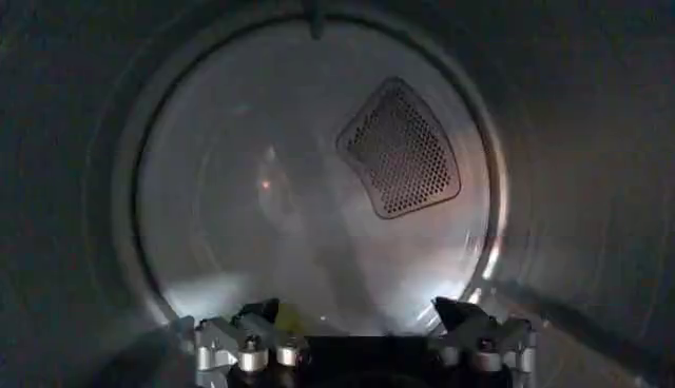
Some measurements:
the depth at the perforated vent near <400, 148>?
a: 24.7 inches b: 198.9 inches c: 99.2 inches d: 49.5 inches
-> a
Looking at this photo, would you say the surface at <80, 83> is nearer to the camera than the surface at <387, 68>?
a: Yes b: No
-> a
Judging from the image, how far is the perforated vent near <400, 148> from the surface at <462, 173>?
a: 10.7 inches b: 4.9 inches
-> b
How much distance lies between the surface at <80, 83> and the surface at <387, 68>, point to point?
a: 76.8 inches b: 160.9 inches c: 17.5 inches d: 36.7 inches
-> c
How far back from the lens is the surface at <261, 237>?
a: 111.8 inches b: 25.0 inches c: 52.9 inches
-> b
Please verify whether the lens is less than 47 inches from the surface at <93, 144>.
a: No b: Yes
-> b
